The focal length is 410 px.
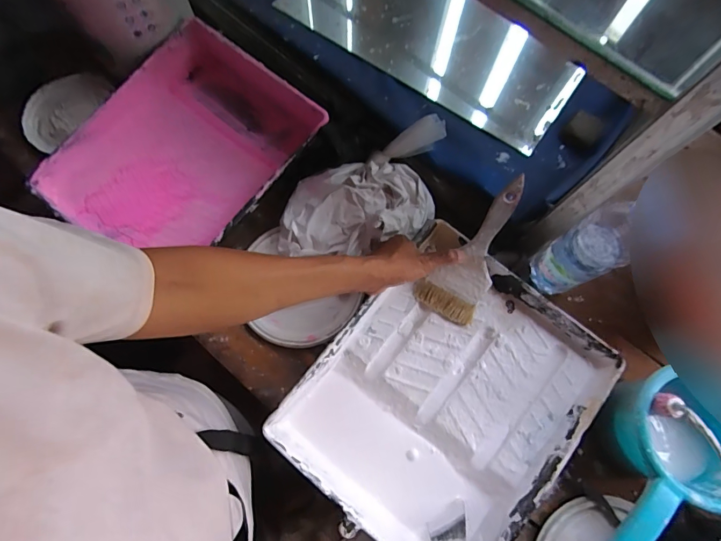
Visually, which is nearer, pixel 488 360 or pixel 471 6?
pixel 488 360

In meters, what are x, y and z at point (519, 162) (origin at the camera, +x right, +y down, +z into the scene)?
(0.238, -0.162, 0.615)

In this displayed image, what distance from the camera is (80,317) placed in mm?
248

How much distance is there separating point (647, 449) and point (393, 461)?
28.0cm

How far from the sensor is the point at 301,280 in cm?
39.7

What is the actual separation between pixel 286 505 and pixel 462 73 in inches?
48.55

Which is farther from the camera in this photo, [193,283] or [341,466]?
[341,466]

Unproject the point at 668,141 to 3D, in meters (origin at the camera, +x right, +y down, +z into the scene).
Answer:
(0.236, -0.099, 0.316)

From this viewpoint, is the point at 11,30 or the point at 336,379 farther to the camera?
the point at 11,30

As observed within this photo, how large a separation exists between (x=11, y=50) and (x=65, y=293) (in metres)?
0.634

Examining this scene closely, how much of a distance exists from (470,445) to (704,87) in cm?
42.8

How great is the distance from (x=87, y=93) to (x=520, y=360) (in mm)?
780

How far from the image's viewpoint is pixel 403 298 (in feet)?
1.800

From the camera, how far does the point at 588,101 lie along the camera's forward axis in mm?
659

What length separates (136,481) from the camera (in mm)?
273

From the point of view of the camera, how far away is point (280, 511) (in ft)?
3.658

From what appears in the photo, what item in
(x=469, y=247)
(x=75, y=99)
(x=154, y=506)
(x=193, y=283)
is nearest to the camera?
(x=154, y=506)

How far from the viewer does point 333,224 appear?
0.585m

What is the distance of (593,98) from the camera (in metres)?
0.654

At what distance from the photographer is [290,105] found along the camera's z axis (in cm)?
62.9

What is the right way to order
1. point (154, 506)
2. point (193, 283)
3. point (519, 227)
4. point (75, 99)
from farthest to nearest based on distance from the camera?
point (75, 99)
point (519, 227)
point (193, 283)
point (154, 506)

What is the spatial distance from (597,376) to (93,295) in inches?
21.89

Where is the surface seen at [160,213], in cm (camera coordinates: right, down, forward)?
(-29.9, -8.6, 61.1)
